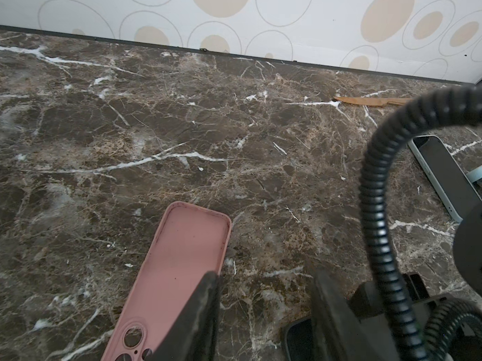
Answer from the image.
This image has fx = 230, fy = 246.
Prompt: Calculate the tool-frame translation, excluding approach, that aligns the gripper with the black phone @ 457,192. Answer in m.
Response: Right: 0.318 metres, down: 0.134 metres.

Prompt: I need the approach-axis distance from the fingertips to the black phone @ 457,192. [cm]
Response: 24.6 centimetres.

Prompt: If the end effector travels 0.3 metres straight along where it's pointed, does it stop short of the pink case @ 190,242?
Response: No.

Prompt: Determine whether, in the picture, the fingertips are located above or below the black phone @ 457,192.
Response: Below.

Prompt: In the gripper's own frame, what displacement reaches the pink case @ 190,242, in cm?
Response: Left: 7.7 centimetres, down: 10.3 centimetres, forward: 12.2 centimetres.

